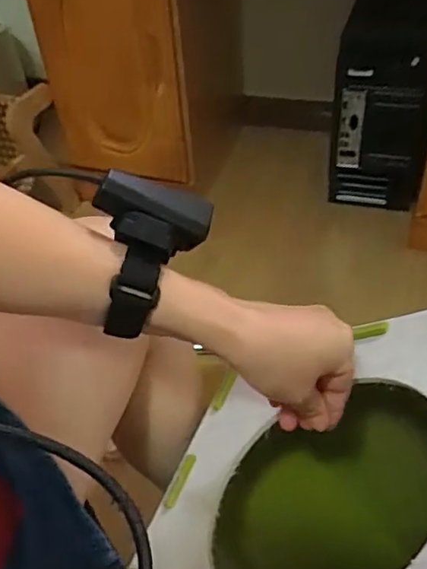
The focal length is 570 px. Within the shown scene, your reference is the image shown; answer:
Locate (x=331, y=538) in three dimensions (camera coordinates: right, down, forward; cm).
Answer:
(11.3, 24.4, 54.3)

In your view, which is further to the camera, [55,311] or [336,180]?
[336,180]

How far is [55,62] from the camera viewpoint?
3.562ft

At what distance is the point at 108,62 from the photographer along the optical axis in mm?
1054

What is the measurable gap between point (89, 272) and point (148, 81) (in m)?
0.81

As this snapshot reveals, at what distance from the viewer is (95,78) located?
1.08 metres

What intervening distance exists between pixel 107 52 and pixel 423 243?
678mm

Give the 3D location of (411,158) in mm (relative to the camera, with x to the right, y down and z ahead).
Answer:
(383, -242, 1134)

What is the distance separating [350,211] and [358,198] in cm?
3.3

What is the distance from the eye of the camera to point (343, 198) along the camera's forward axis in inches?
48.06

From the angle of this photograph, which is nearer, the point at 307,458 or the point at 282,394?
the point at 282,394

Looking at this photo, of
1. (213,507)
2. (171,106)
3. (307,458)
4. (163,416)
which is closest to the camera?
(213,507)

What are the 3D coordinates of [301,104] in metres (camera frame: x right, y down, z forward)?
(0.209, -0.428, 1.401)

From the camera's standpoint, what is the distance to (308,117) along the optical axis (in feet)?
4.63

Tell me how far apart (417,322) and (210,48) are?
1229 millimetres

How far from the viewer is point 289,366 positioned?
1.183ft

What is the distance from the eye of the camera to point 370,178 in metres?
1.18

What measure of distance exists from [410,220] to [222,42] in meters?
0.69

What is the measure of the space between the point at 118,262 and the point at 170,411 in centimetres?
19.8

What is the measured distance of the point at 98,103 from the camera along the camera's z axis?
1107mm

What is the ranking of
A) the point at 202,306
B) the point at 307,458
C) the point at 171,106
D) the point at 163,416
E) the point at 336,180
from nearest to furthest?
1. the point at 202,306
2. the point at 163,416
3. the point at 307,458
4. the point at 171,106
5. the point at 336,180

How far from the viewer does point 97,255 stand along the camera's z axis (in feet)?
1.08

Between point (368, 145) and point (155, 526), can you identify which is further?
point (368, 145)
